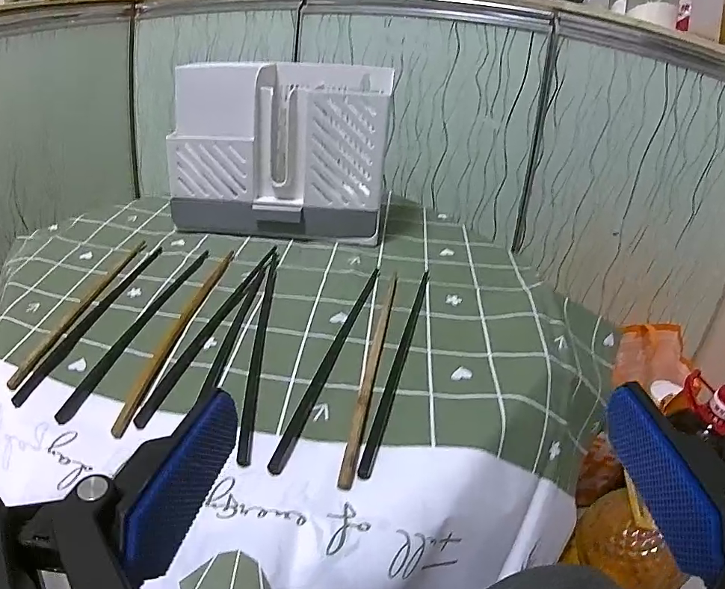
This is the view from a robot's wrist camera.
Between the surface at [713, 195] and the surface at [348, 303], the one closer to the camera is the surface at [348, 303].
Between the surface at [453, 392] and the surface at [253, 510], the one closer to the camera is the surface at [253, 510].
Between the surface at [57, 330] and the surface at [315, 13], the one closer to the camera is the surface at [57, 330].
From the viewpoint of this photo, the surface at [629, 16] is 0.54 m away.
Going straight from the surface at [315, 13] to the surface at [348, 303] covers 0.60 m.
